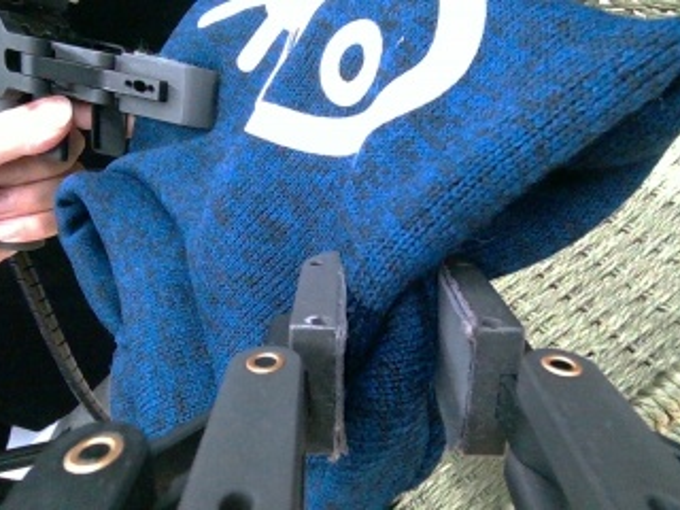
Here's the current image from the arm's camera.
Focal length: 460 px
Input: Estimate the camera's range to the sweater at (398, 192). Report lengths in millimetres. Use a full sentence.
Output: The camera sees the sweater at (398, 192) at a depth of 87 mm.
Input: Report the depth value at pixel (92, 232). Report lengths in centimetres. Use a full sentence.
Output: The z-distance from the camera to pixel (92, 232) is 19.0 cm.
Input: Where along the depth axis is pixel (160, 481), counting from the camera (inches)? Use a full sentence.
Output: Looking through the camera, pixel (160, 481) is about 2.4 in away.
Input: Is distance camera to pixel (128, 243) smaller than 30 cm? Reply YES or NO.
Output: YES
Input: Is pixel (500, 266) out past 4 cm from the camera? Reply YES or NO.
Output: YES
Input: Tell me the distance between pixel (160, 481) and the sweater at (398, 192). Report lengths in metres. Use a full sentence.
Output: Measured point to point, pixel (160, 481) and the sweater at (398, 192) are 0.061 m apart.
